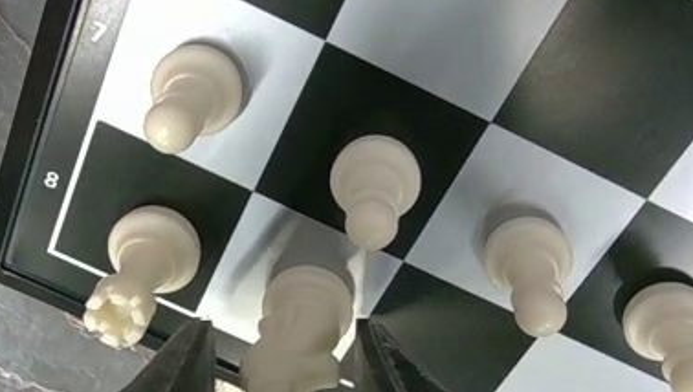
How far away does point (178, 98) sit from the point where this was shot? Answer in inches. A rough figure will do.
about 5 inches

How far is point (200, 184) from me, looking through this camera? Answer in inches. A rough figure will do.
about 6 inches

How far off is point (105, 134) from whoever took this picture? Answer in inches. A rough figure will do.
about 6 inches

What's the 3D distance point (178, 98) to point (268, 284)? Answer in inches. A rough figure will do.
about 2 inches

